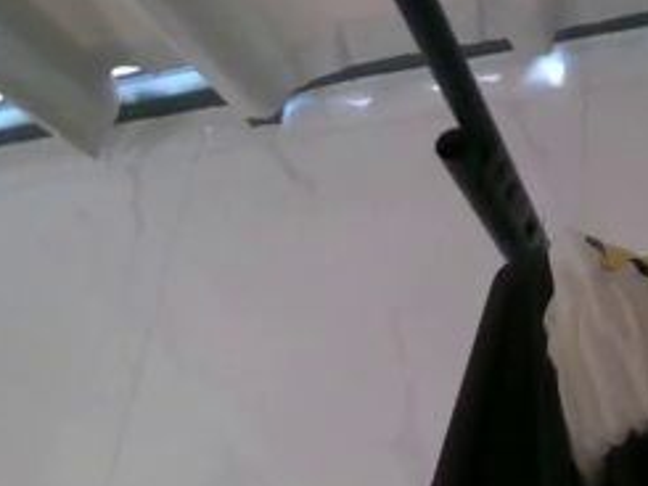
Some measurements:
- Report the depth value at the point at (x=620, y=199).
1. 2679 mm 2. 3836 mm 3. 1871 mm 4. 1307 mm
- 4
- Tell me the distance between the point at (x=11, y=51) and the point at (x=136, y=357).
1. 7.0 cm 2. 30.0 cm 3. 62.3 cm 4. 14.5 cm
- 3
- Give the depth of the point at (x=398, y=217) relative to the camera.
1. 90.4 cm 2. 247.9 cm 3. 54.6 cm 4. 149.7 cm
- 4
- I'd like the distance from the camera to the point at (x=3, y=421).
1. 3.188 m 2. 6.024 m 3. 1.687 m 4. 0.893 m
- 3
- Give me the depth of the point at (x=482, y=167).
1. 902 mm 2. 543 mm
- 2
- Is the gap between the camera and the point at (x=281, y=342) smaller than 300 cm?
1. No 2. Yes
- 2
